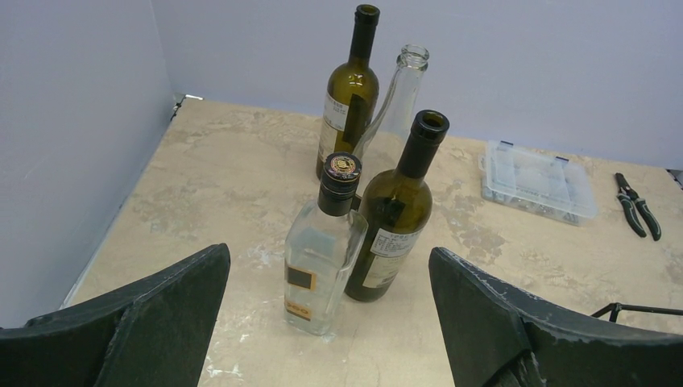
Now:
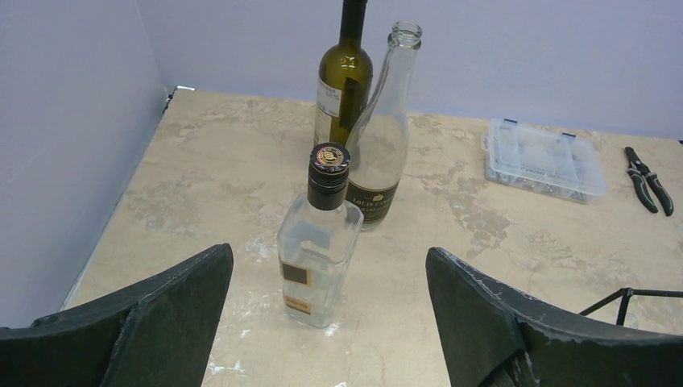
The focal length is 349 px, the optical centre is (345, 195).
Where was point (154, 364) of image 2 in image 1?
on the gripper
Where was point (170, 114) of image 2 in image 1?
[178, 122]
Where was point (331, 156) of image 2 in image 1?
[344, 165]
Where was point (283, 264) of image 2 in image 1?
[288, 267]
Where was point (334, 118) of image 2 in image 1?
[340, 132]
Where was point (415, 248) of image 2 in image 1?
[412, 261]
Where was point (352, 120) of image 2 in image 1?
[356, 135]
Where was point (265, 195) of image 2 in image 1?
[268, 204]
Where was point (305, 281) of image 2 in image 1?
[309, 286]
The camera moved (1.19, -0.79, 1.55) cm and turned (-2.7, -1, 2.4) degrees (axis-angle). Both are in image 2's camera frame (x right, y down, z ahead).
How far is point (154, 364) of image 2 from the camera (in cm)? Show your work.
In image 1: it moves with the camera, so can't triangulate
Depth by eye ~ 8.8 cm
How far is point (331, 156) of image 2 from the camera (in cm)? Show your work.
In image 1: (344, 165)
Lens distortion: small
Without the rotation = (344, 165) rotated by (2.7, 1, -2.4) degrees = (348, 148)
Disparity in x = 348 - 331 = 17 px
Pixels from centre = 348 - 345 = 3 px
Depth = (focal length * move right - pixels from centre * move ahead) / disparity = (349 * 1.19 - 3 * 1.55) / 17 = (415.31 - 4.65) / 17 = 410.66 / 17 = 24.2 cm
